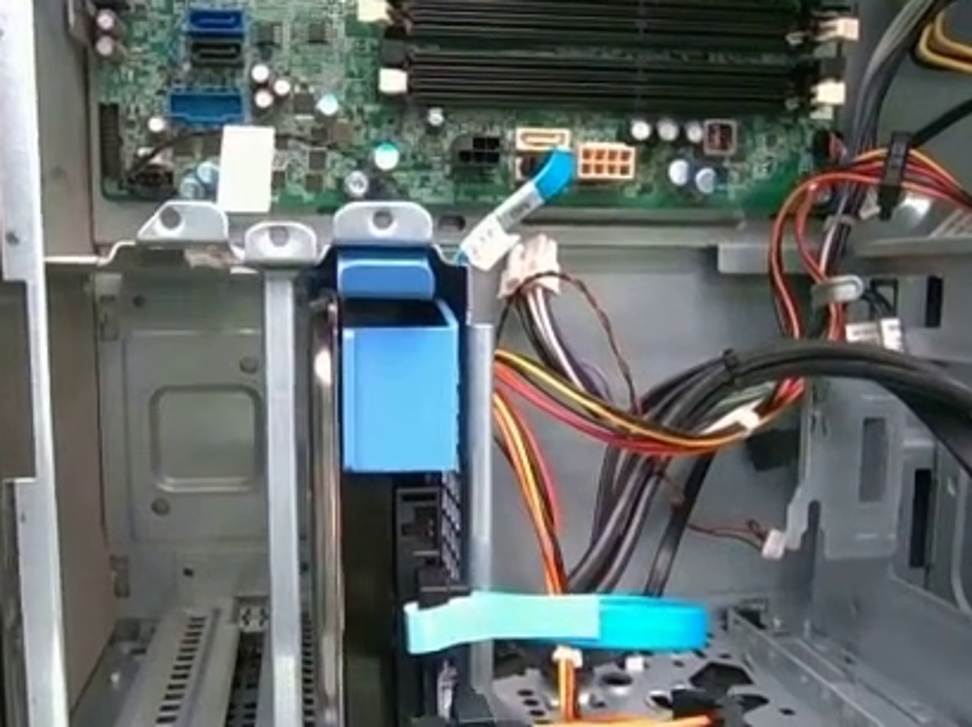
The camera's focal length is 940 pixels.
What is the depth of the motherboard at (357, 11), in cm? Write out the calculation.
Real span ≈ 23.7 cm
Edges: (91, 10), (837, 14)
Span in pixels = √((837 - 91)² + (14 - 10)²) = 746 px
Distance = focal length · real span / span in pixels = 940 · 23.7 / 746 = 29.9 cm
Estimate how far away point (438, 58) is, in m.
0.295
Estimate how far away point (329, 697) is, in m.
0.183
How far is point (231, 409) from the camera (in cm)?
32.3
